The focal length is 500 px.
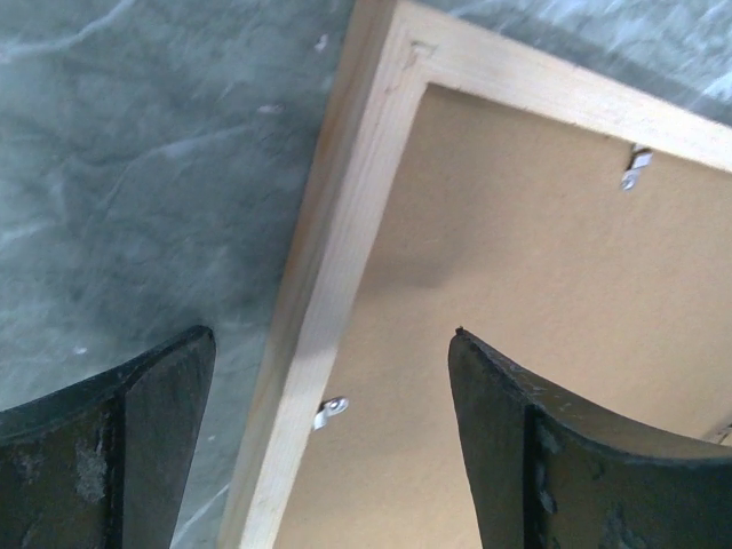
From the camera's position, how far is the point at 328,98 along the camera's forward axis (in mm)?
130

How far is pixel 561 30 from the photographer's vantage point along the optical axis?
0.153m

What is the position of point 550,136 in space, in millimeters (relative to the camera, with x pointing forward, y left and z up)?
(163, -60, 45)

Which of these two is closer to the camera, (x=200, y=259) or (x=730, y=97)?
(x=200, y=259)

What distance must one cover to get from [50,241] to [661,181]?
8.53 inches

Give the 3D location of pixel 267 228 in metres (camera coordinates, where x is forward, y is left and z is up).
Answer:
(0.141, 0.029, 0.013)

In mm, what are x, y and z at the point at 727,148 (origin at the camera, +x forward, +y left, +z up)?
(196, -141, 49)

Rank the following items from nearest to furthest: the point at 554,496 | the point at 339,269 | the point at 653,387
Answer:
the point at 554,496, the point at 339,269, the point at 653,387

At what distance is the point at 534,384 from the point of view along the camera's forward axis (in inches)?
3.91

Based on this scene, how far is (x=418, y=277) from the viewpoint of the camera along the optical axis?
0.552 ft

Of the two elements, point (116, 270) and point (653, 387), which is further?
point (653, 387)

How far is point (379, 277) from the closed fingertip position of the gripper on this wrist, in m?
0.026

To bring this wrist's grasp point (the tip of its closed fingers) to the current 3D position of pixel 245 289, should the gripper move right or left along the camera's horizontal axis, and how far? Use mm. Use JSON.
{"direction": "left", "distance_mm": 25}

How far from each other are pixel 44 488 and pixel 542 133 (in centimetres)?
15.8

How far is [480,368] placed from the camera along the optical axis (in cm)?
11.3

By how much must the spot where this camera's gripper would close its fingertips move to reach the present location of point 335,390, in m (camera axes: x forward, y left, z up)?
(0.028, 0.000, -0.023)

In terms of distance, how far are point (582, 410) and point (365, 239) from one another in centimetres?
7.5

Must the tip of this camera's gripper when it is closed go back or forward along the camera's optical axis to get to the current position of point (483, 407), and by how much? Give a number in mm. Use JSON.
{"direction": "back", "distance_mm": 37}

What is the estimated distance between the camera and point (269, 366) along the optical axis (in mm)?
166

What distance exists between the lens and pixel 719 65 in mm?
195

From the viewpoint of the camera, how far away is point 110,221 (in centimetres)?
12.0

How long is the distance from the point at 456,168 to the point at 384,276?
0.040m

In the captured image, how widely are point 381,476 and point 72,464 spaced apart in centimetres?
16.5

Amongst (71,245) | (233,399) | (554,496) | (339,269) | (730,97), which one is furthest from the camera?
(730,97)

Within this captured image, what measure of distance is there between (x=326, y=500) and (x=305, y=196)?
0.136 metres

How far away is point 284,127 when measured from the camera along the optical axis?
12.9 cm
